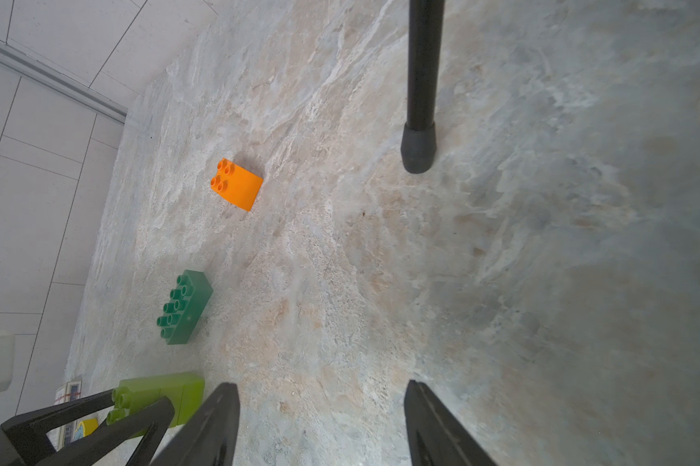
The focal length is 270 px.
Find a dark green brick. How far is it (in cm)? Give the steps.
Position in the image: (183, 308)
Endpoints: (168, 300), (201, 316)
Apparent size = √((201 - 168)² + (316 - 300)²) = 37 px
Actual size ≈ 3.5 cm
Depth = focal length · actual size / apparent size = 270 · 3.5 / 37 = 25.5 cm
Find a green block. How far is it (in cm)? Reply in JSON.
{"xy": [163, 394], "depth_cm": 22.4}
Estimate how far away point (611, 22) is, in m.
0.120
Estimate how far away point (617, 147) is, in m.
0.110
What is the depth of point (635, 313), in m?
0.099
